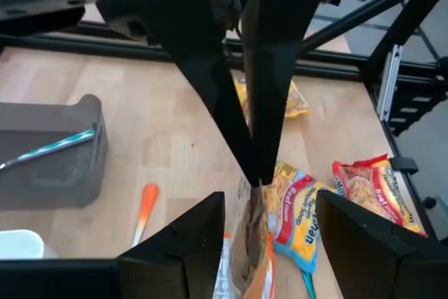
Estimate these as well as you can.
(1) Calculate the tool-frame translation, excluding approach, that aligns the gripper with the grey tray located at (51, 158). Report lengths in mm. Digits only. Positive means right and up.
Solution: [-287, -83]
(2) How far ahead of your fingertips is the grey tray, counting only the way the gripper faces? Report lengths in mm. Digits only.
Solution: 259
